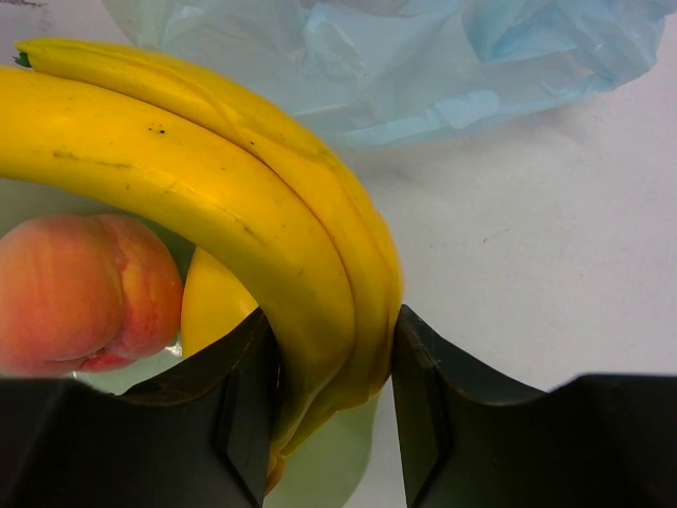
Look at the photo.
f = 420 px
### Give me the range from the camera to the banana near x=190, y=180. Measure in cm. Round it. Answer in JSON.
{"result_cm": 9}

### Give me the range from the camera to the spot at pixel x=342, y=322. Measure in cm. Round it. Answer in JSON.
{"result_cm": 11}

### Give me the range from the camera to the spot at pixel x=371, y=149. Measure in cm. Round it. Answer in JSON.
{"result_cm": 25}

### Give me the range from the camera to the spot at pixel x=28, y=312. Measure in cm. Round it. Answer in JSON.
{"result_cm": 15}

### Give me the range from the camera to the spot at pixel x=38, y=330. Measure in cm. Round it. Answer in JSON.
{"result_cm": 15}

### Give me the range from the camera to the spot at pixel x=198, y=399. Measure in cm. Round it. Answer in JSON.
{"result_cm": 6}

